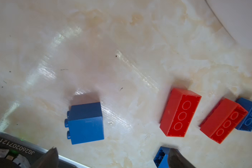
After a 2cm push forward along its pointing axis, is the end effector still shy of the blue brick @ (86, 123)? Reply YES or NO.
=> YES
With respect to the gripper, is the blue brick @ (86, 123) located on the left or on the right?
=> That's left.
